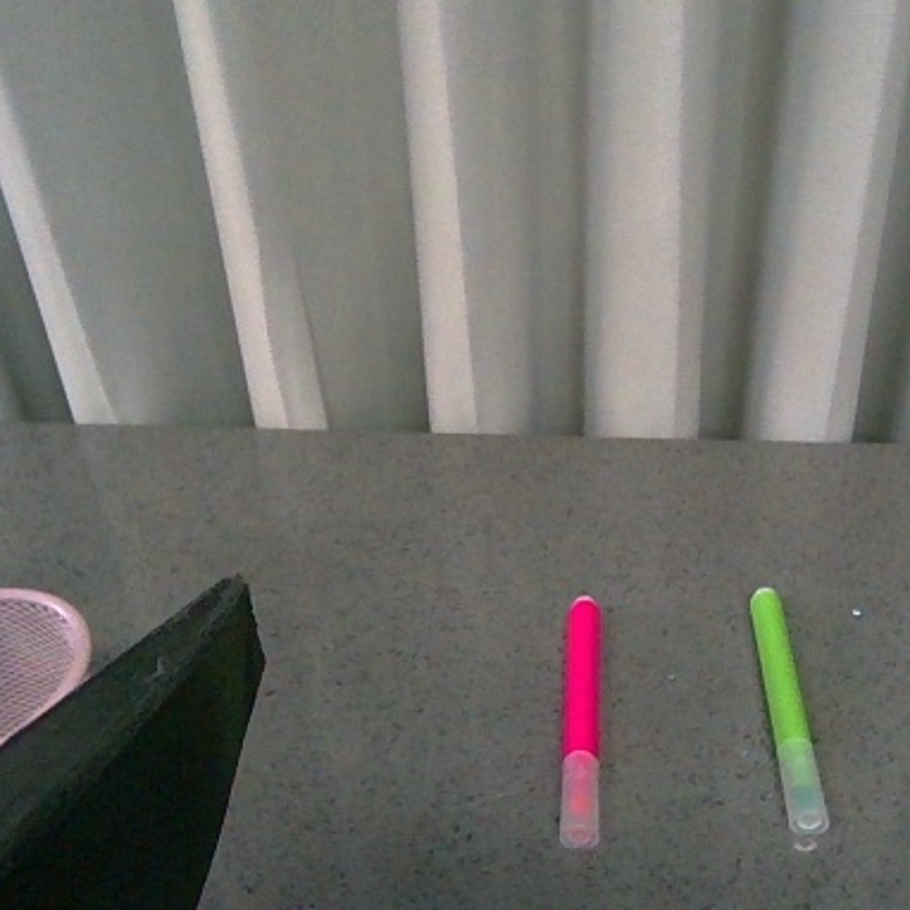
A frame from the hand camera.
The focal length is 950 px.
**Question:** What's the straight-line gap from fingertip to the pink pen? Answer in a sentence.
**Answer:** The distance separating the pink pen from the fingertips is 14.0 inches.

